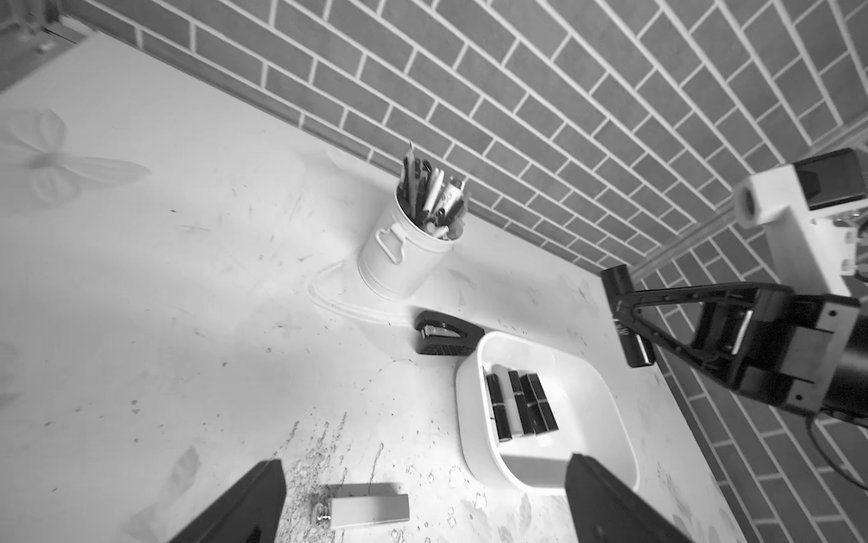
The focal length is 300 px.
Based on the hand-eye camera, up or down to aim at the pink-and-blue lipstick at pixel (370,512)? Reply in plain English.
Camera frame says down.
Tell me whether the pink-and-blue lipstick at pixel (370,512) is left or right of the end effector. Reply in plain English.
Left for the pink-and-blue lipstick at pixel (370,512).
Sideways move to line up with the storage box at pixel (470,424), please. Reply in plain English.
Looks like 5.0 centimetres to the right.
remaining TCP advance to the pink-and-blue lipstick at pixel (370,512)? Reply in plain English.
About 8.6 centimetres, forward only.
